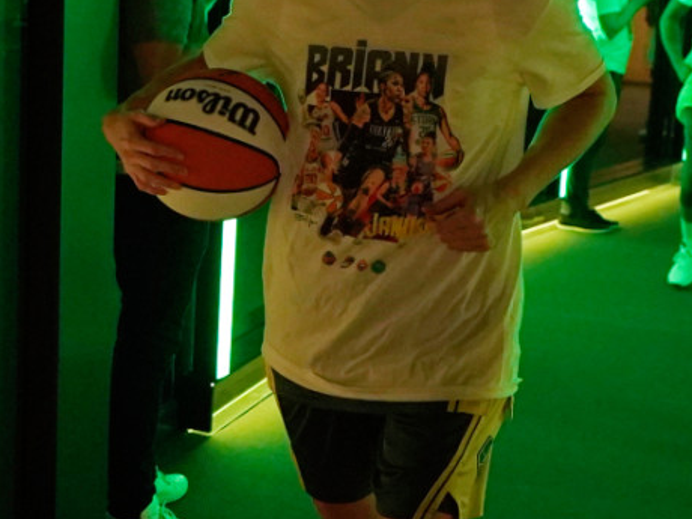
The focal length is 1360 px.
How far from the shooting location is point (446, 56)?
2.08 m

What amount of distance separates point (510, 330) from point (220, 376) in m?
2.35

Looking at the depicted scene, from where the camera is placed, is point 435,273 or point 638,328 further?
point 638,328

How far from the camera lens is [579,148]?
2165mm

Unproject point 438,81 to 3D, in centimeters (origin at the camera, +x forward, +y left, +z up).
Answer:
(210, -14, 27)

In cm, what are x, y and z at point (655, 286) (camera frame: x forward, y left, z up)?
(716, -156, -14)

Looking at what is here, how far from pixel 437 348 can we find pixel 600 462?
8.01 feet

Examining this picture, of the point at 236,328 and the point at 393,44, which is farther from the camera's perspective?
the point at 236,328

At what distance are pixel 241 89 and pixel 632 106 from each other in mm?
14509

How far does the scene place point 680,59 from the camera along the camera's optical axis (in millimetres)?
7199

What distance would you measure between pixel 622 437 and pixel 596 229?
400cm

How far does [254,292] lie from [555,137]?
3.10 meters

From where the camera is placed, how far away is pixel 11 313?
9.44ft

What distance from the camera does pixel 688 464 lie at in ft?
14.7

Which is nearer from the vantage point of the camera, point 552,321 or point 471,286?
point 471,286

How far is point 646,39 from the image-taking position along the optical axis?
15896 mm

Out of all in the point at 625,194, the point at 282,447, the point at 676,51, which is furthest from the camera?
the point at 625,194

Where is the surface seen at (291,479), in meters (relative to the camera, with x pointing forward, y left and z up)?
(4.03, 0.16, -0.65)

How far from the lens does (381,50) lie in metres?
2.11

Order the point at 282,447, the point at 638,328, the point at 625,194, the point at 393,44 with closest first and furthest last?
1. the point at 393,44
2. the point at 282,447
3. the point at 638,328
4. the point at 625,194

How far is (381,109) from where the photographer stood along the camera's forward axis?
2.12 meters

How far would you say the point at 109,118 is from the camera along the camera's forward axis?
2163 millimetres

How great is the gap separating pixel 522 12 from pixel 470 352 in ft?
1.73
